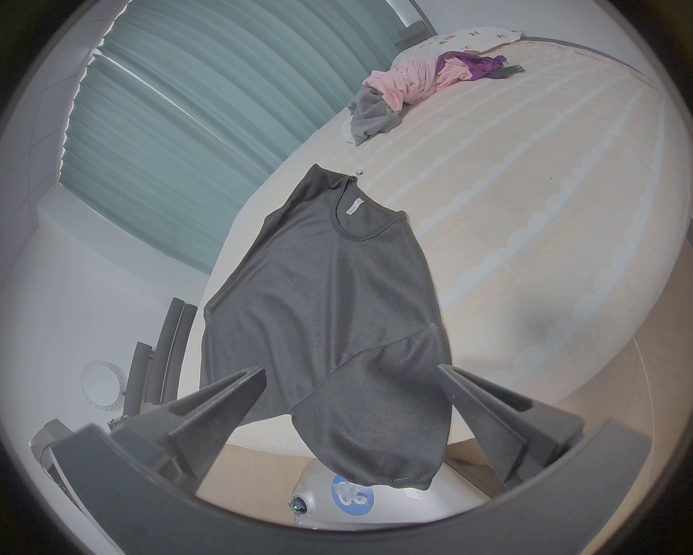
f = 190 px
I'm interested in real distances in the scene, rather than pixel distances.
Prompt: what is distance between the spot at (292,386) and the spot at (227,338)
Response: 274mm

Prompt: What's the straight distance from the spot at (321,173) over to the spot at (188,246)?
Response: 2364mm

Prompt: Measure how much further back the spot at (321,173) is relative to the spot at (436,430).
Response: 245mm

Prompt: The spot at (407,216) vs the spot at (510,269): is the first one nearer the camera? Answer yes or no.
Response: no

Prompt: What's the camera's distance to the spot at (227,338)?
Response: 371mm

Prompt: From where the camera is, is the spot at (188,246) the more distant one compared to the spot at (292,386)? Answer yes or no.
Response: yes

